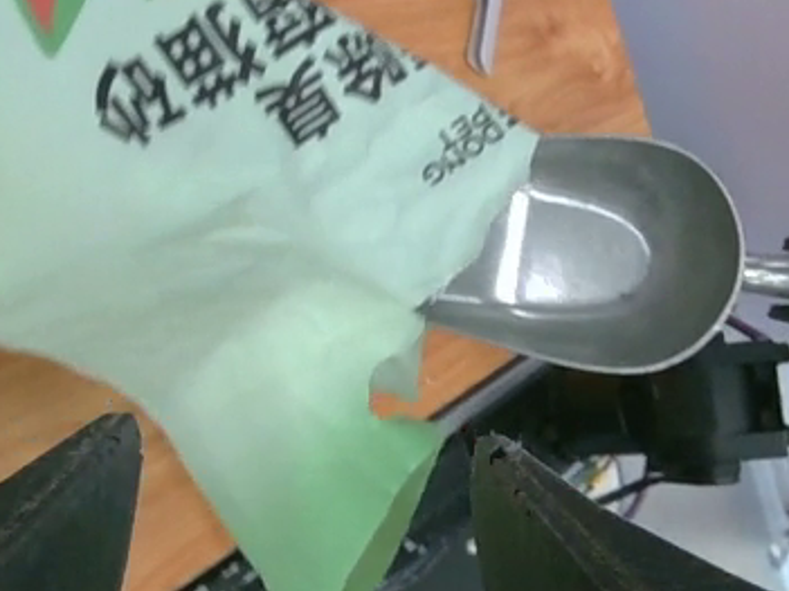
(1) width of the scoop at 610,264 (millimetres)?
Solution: 83 mm
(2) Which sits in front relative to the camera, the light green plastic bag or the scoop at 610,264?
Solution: The light green plastic bag
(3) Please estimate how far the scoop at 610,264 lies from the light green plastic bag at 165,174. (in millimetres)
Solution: 164 mm
